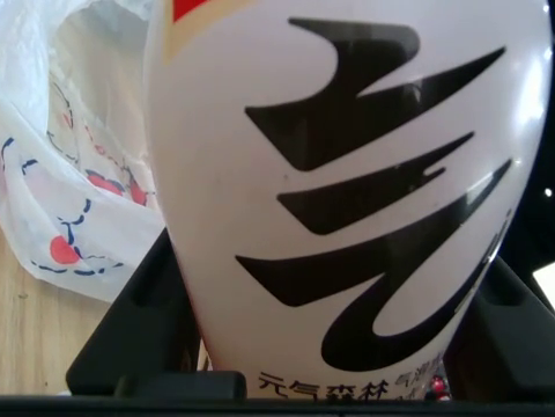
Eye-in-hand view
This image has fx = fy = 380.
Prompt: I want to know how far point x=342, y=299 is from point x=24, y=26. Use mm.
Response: 226 millimeters

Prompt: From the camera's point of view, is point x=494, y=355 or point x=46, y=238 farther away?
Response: point x=46, y=238

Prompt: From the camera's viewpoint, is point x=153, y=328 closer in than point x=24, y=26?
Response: yes

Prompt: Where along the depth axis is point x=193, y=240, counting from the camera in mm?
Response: 70 millimeters

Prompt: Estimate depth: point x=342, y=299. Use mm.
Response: 67 millimeters

